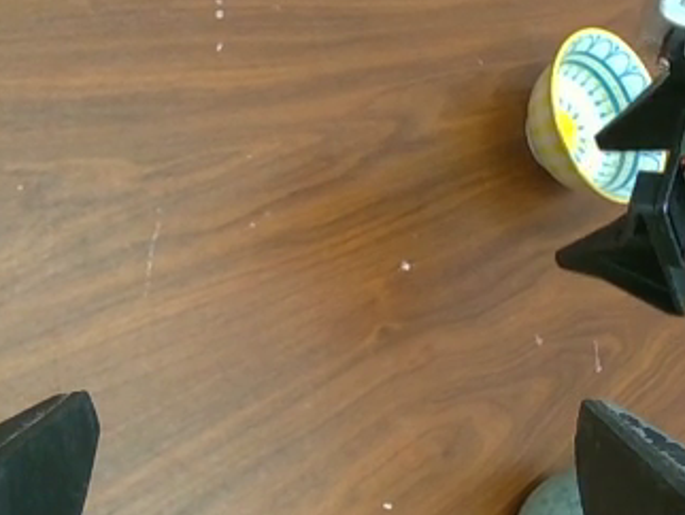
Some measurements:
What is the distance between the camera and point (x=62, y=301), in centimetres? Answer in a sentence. The z-distance from the camera to point (x=62, y=301) is 38.4 cm.
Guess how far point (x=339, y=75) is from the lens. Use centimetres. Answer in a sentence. Measured from the camera, point (x=339, y=75) is 49.7 cm away.
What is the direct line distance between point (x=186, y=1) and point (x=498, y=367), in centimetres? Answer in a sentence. A straight line from point (x=186, y=1) to point (x=498, y=367) would be 29.0 cm long.
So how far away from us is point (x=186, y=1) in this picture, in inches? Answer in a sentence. Along the camera's viewing axis, point (x=186, y=1) is 17.6 in out.
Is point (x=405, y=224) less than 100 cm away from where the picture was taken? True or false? True.
